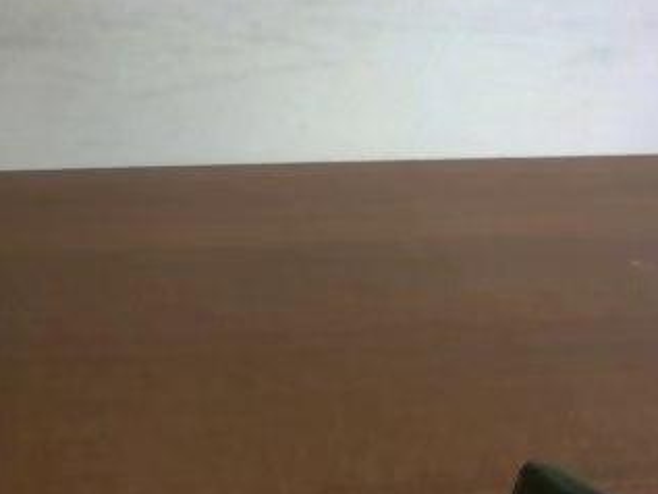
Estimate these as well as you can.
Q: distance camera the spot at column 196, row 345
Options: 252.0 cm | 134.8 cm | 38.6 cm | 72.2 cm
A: 38.6 cm
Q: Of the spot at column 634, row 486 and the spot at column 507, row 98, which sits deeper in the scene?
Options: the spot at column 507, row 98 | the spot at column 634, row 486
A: the spot at column 507, row 98
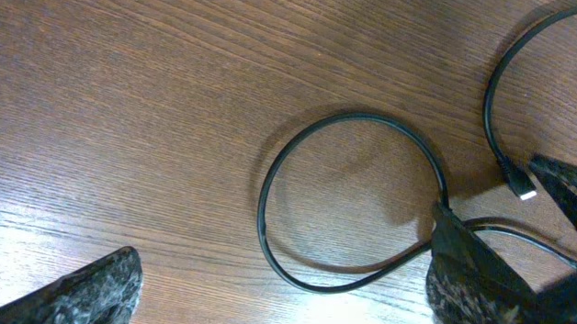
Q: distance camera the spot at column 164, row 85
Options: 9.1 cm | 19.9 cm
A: 19.9 cm
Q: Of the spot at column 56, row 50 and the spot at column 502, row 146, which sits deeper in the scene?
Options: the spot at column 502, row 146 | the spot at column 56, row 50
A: the spot at column 502, row 146
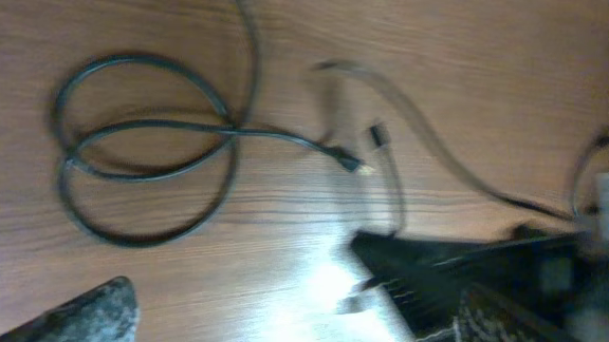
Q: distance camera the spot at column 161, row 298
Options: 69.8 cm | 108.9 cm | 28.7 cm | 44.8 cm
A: 28.7 cm
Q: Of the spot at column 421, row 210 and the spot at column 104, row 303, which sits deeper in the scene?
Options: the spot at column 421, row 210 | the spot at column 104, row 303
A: the spot at column 421, row 210
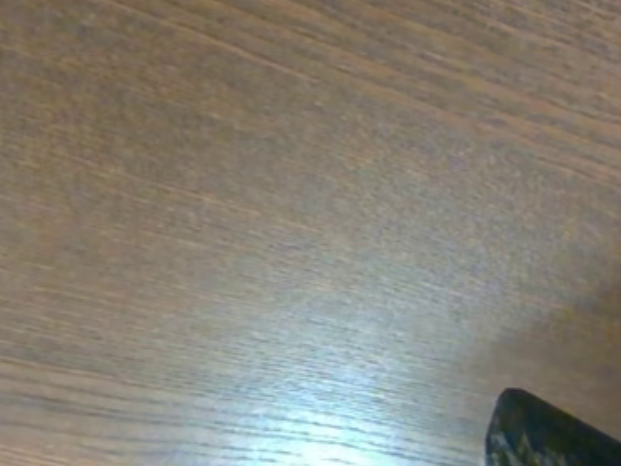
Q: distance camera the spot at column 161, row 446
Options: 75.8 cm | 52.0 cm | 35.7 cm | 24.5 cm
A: 24.5 cm
